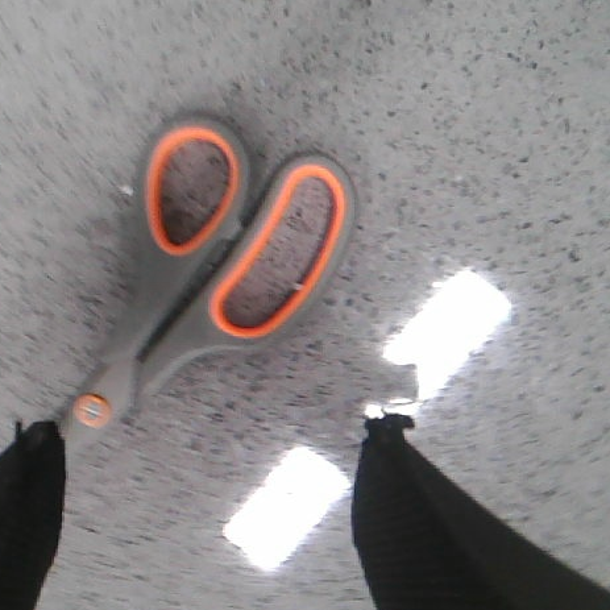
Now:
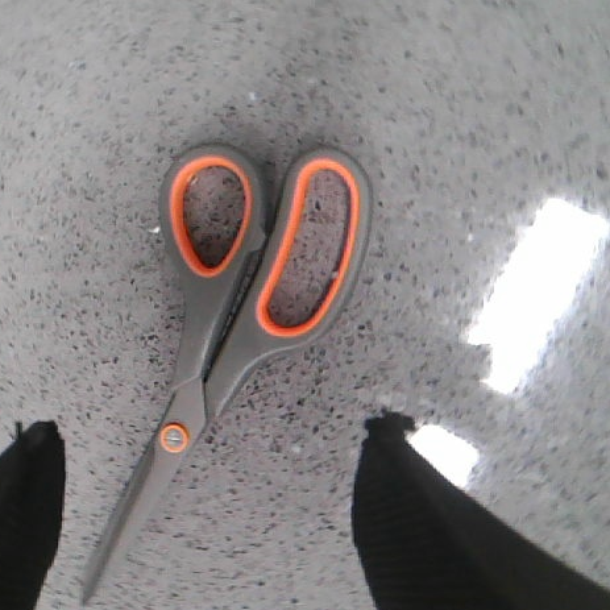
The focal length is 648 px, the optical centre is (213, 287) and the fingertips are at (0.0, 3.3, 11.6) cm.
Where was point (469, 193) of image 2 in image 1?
[448, 241]
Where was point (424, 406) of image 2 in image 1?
[350, 438]
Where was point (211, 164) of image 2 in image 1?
[202, 137]
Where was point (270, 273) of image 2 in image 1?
[235, 268]
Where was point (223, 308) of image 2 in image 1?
[177, 291]
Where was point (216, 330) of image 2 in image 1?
[165, 311]
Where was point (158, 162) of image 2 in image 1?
[147, 120]
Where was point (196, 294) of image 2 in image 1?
[154, 268]
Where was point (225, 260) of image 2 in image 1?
[192, 241]
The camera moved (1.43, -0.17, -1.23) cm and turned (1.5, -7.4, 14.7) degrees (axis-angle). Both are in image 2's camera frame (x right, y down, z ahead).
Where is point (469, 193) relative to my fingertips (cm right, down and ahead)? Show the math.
In image 1: (448, 241)
Lens distortion: small
Without the rotation = (448, 241) rotated by (-1.5, 7.4, -14.7) degrees = (527, 183)
Disparity in x = 527 - 469 = 58 px
Pixels from centre = 527 - 213 = 314 px
Depth = (focal length · move right - pixels from centre · move ahead) / disparity = (648 · 1.43 - 314 · (-1.23)) / 58 = (926.64 - (-386.22)) / 58 = 1312.86 / 58 = 22.6 cm
Right of the camera = (x - centre x) · depth / focal length = (469 - 213) · 22.6 / 648 = 8.9 cm
Down from the camera = (y - centre y) · depth / focal length = (193 - 287) · 22.6 / 648 = -3.3 cm
From the fingertips = (right, down, depth) - fingertips = (8.9, -3.3, 22.6) - (0.0, 3.3, 11.6) = (8.9, -6.6, 11.0) cm
Between the fingers? no
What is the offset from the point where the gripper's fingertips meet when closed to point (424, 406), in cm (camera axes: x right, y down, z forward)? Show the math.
In image 1: (350, 438)
Lens distortion: small
Without the rotation = (350, 438) rotated by (-1.5, 7.4, -14.7) degrees = (479, 410)
Disparity in x = 479 - 424 = 55 px
Pixels from centre = 479 - 213 = 266 px
Depth = (focal length · move right - pixels from centre · move ahead) / disparity = (648 · 1.43 - 266 · (-1.23)) / 55 = (926.64 - (-327.18)) / 55 = 1253.82 / 55 = 22.8 cm
Right of the camera = (x - centre x) · depth / focal length = (424 - 213) · 22.8 / 648 = 7.4 cm
Down from the camera = (y - centre y) · depth / focal length = (406 - 287) · 22.8 / 648 = 4.2 cm
From the fingertips = (right, down, depth) - fingertips = (7.4, 4.2, 22.8) - (0.0, 3.3, 11.6) = (7.4, 0.9, 11.2) cm
Between the fingers? no
